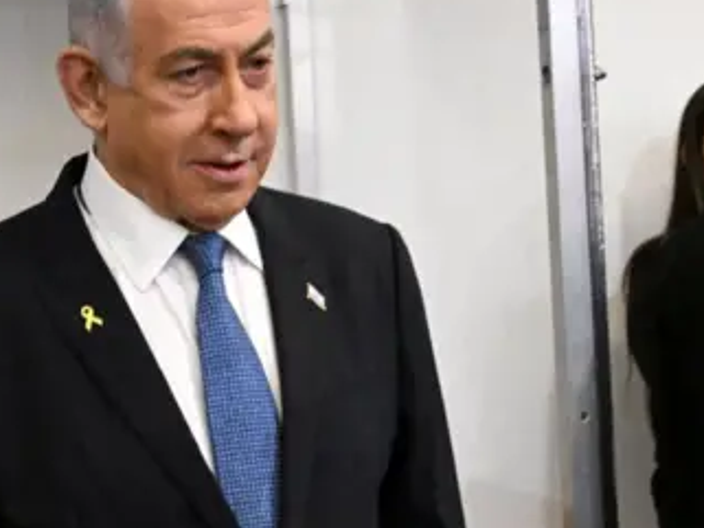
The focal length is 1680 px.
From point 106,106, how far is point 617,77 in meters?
1.62

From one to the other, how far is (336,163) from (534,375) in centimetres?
49

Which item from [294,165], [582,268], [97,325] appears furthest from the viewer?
[294,165]

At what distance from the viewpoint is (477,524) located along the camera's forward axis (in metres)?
2.80

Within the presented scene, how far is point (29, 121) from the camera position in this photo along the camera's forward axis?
10.0 feet

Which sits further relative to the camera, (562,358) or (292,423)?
(562,358)

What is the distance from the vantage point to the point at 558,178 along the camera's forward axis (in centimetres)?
227

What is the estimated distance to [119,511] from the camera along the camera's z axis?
1.31m

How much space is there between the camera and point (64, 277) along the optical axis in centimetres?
138

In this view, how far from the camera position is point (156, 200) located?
4.52 ft

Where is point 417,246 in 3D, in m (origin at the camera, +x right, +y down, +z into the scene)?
(0.11, -0.03, 2.80)

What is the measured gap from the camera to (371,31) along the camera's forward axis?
2.76 meters

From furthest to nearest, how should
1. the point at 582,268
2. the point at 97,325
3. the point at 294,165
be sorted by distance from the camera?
the point at 294,165 > the point at 582,268 > the point at 97,325

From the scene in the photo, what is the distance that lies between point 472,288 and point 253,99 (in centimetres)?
152

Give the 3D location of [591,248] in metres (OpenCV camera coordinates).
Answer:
(0.32, -0.02, 2.28)

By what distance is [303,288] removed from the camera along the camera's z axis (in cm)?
144

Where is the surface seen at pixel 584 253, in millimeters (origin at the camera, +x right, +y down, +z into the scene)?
(313, -15, 2283)

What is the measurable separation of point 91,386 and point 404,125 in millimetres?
1510

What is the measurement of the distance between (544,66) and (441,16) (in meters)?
0.54

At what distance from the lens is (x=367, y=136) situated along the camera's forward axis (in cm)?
277

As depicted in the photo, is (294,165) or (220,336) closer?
(220,336)

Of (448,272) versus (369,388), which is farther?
(448,272)

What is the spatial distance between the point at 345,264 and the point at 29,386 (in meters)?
0.31
